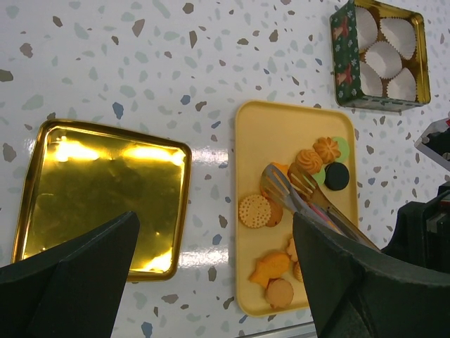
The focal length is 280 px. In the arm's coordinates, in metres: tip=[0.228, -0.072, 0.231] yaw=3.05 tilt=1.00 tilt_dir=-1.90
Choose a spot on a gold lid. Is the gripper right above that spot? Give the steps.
Gold lid: pixel (98, 190)
Spot straight below the gripper: (162, 208)
Offset right in the image ≈ -0.076 m
Offset up in the image ≈ 0.022 m
Image right, in the arm's axes = (cos(yaw), sin(yaw)) = (cos(3.05), sin(3.05)) = (-0.996, 0.091)
Image up, in the arm's axes = (-sin(yaw), cos(yaw)) = (-0.091, -0.996)
Move = offset right · image right + offset up · image up = -0.076 · (-0.996, 0.091) + 0.022 · (-0.091, -0.996) = (0.074, -0.029) m
Goal = tip + move = (0.228, -0.072) + (0.074, -0.029) = (0.302, -0.101) m
Length of the move = √(0.074² + (-0.029)²) = 0.079 m
Lined up (within 0.02 m)? 0.079 ≥ 0.02, so no
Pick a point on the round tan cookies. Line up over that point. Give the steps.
Round tan cookies: pixel (255, 210)
Spot straight below the gripper: (162, 208)
Offset right in the image ≈ 0.124 m
Offset up in the image ≈ -0.004 m
Image right, in the arm's axes = (cos(yaw), sin(yaw)) = (cos(3.05), sin(3.05)) = (-0.996, 0.091)
Image up, in the arm's axes = (-sin(yaw), cos(yaw)) = (-0.091, -0.996)
Move = offset right · image right + offset up · image up = 0.124 · (-0.996, 0.091) + (-0.004) · (-0.091, -0.996) = (-0.123, 0.015) m
Goal = tip + move = (0.228, -0.072) + (-0.123, 0.015) = (0.105, -0.057) m
Length of the move = √((-0.123)² + 0.015²) = 0.124 m
Already lined up (within 0.02 m)? 0.124 ≥ 0.02, so no
